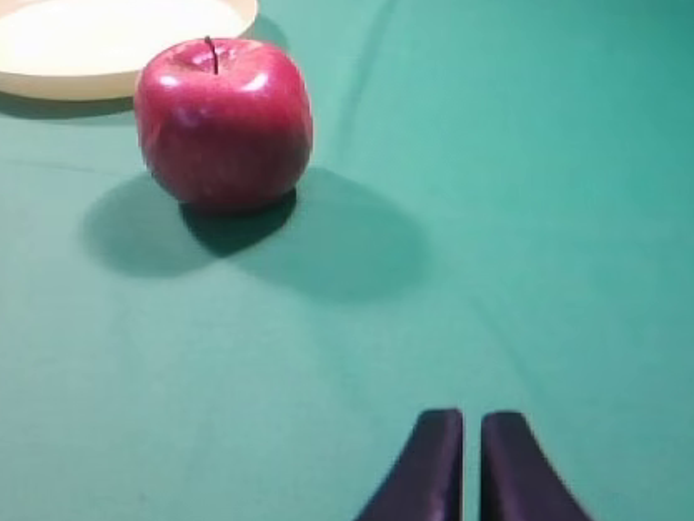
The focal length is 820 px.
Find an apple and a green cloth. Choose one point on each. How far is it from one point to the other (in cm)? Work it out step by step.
Apple: at (222, 104), depth: about 33.9 cm
Green cloth: at (606, 210), depth: about 40.8 cm
Offset across the image: about 17.5 cm
Depth offset = 40.8 - 33.9 = 6.9 cm
Straight-line distance = sqrt(offset across the image^2 + depth offset^2) = sqrt(17.5^2 + 6.9^2) = 18.8 cm
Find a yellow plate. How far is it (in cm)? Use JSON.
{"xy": [70, 29], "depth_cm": 52.3}
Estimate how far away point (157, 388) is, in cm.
29.8
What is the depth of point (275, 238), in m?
0.372
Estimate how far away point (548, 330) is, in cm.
33.6
